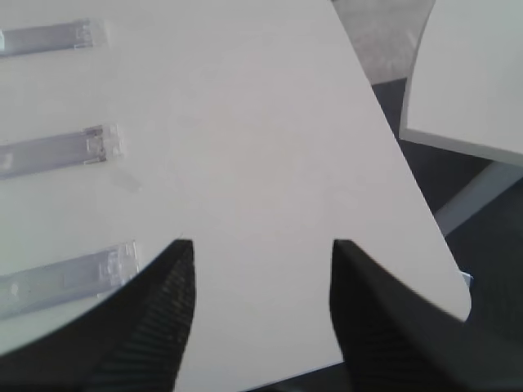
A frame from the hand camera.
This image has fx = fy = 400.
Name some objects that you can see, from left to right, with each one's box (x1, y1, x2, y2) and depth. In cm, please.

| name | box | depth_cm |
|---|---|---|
| white table | [0, 0, 471, 392] | 40.5 |
| clear plastic strip | [0, 241, 139, 319] | 31.7 |
| clear plastic strip | [0, 125, 121, 180] | 38.5 |
| clear plastic strip | [0, 19, 105, 57] | 44.5 |
| white table | [400, 0, 523, 234] | 53.1 |

